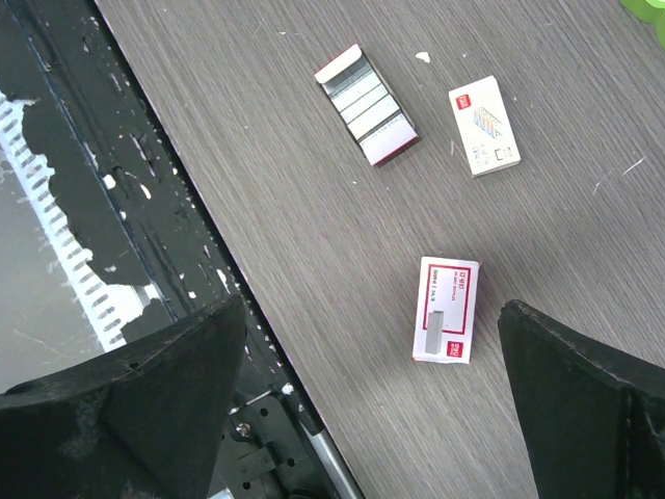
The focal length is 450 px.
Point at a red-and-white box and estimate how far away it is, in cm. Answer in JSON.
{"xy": [448, 276], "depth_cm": 28.6}
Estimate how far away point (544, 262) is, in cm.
29.1
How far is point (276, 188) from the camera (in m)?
0.33
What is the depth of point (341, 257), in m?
0.32
